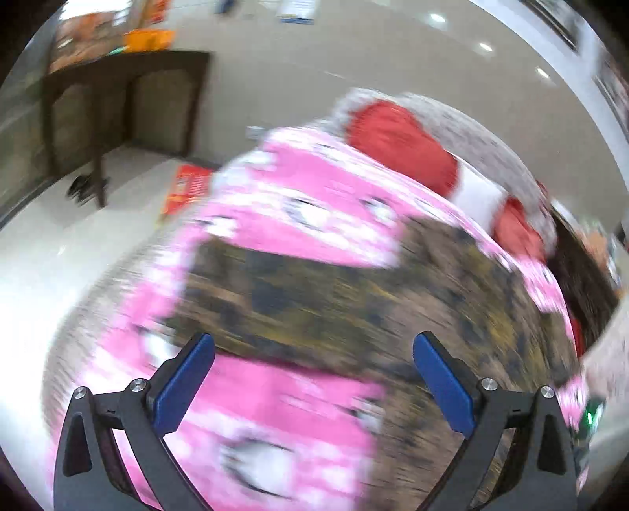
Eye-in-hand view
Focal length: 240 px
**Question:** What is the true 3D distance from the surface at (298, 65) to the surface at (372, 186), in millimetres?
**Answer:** ~1155 mm.

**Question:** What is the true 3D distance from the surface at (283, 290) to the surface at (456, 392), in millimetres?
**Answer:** ~178 mm.

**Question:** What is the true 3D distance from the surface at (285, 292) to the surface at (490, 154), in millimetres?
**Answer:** ~1103 mm.

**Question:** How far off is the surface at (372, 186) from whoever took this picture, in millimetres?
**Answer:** ~355 mm.

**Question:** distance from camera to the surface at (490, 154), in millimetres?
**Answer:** ~781 mm.

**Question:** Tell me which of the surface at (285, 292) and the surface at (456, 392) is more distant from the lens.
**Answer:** The surface at (285, 292).

